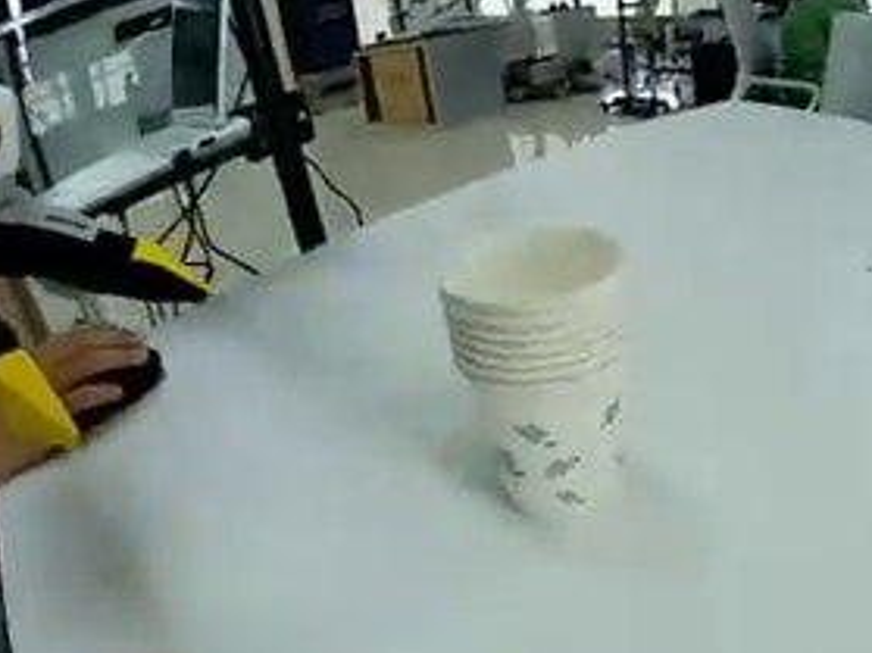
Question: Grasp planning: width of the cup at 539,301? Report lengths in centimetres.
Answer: I'd estimate 6.0cm.

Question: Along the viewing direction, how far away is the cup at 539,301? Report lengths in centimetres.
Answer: Maybe 23.0cm.

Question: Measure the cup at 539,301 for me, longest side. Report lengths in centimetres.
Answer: 12.8cm.

